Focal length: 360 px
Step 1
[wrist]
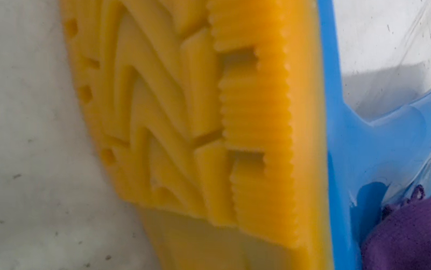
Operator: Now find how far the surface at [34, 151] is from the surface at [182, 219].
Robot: 45 millimetres
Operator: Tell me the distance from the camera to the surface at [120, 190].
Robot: 121 millimetres
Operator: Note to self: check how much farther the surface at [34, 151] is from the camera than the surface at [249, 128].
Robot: 47 millimetres
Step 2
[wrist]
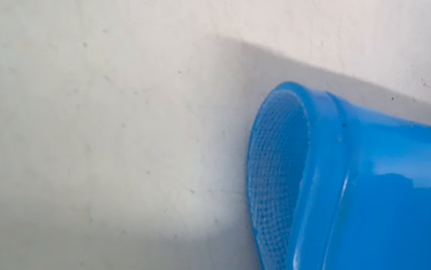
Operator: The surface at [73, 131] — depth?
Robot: 85 millimetres
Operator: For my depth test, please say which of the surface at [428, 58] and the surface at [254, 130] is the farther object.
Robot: the surface at [428, 58]
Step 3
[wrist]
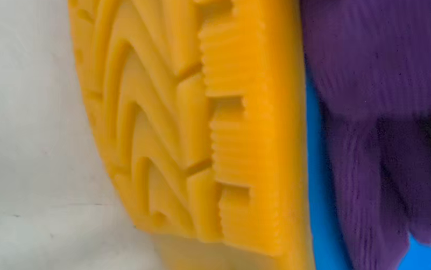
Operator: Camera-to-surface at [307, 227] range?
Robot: 75 millimetres
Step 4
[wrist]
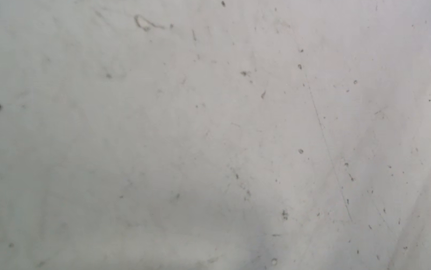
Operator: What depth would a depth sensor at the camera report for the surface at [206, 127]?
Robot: 106 millimetres
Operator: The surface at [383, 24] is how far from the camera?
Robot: 154 millimetres
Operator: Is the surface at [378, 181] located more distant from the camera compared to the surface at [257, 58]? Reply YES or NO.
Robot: YES
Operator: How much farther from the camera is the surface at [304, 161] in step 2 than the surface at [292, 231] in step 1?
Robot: 25 millimetres
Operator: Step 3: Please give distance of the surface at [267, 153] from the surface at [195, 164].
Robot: 19 millimetres
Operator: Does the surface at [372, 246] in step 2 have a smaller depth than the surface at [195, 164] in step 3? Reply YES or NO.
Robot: NO
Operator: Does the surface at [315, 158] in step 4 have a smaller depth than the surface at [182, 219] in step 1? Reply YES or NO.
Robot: NO
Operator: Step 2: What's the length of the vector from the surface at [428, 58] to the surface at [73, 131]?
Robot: 190 millimetres
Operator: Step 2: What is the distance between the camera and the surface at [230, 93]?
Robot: 108 millimetres
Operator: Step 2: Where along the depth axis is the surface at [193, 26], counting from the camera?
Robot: 102 millimetres
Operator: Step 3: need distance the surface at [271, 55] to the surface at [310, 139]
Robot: 23 millimetres
